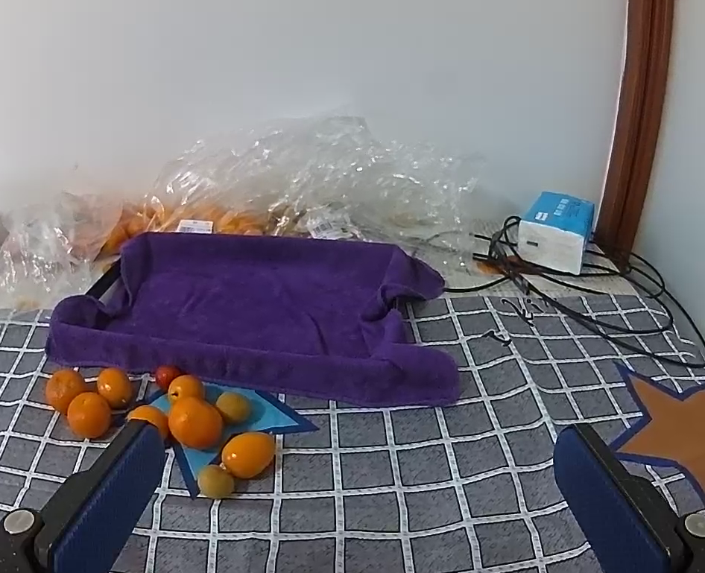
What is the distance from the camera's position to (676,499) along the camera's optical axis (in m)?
0.256

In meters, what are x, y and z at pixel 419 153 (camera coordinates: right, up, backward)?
(0.084, 0.166, -0.553)

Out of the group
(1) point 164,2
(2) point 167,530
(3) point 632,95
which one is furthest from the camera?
(3) point 632,95

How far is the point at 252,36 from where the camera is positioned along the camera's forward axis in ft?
1.793

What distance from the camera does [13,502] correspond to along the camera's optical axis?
0.250 meters

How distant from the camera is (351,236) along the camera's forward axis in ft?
1.820

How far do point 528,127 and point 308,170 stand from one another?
32.9 centimetres

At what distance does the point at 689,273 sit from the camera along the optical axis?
19.85 inches

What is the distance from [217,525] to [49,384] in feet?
0.660

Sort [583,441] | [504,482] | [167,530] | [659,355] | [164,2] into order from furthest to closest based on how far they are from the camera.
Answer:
[164,2] > [659,355] > [504,482] > [167,530] > [583,441]

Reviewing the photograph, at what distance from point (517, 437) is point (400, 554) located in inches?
5.17

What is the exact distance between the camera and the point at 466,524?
267 millimetres

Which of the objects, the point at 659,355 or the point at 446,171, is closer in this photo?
the point at 659,355

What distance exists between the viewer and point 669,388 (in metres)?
0.361

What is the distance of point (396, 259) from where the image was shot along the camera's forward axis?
19.53 inches

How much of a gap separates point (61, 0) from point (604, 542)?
31.41 inches

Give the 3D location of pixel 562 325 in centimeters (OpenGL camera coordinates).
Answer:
(22.2, -4.1, -45.1)

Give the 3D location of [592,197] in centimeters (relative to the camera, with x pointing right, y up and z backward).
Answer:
(39.4, 14.7, -67.3)

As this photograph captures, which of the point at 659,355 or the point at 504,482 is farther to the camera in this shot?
the point at 659,355

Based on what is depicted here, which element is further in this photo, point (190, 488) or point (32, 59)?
point (32, 59)

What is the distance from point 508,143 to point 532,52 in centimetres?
14.4

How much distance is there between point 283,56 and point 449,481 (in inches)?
21.52

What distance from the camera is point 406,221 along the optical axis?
0.598m
